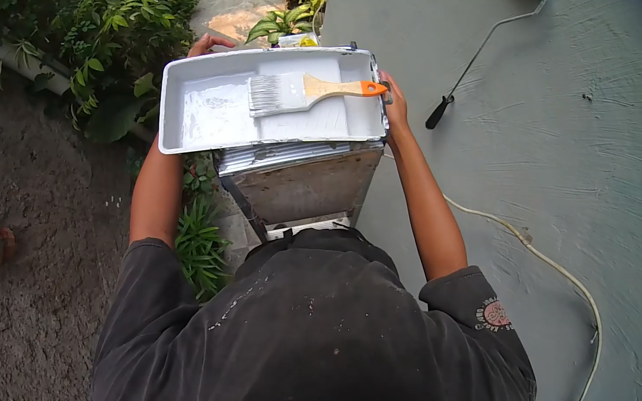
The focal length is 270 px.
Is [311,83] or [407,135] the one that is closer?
[311,83]

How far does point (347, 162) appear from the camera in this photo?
451mm

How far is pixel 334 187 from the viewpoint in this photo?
0.552 meters

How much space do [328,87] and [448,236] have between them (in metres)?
0.304

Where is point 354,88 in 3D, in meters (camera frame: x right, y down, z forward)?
(0.051, -0.162, 0.365)

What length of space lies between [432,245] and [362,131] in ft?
0.721

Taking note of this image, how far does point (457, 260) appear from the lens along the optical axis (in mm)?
408

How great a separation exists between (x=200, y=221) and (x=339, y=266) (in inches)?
66.70

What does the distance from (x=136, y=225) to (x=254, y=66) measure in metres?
0.308

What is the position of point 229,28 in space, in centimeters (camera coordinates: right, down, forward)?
(-95.1, -193.1, 240.8)

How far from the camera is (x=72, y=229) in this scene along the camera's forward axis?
1.032 meters

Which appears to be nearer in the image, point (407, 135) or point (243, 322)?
point (243, 322)

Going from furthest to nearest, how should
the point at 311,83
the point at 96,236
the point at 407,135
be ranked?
the point at 96,236 → the point at 407,135 → the point at 311,83

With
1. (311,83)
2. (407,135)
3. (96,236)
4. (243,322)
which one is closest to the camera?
(243,322)

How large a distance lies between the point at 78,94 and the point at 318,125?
1.584m

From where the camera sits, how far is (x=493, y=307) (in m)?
0.271

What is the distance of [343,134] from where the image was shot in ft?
1.236

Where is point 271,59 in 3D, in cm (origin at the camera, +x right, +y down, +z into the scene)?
(-7.0, -21.6, 36.5)

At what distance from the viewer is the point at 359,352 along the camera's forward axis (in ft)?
0.649

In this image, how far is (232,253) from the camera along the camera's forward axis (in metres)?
2.323

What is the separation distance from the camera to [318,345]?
0.205 m

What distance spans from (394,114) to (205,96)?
0.323m
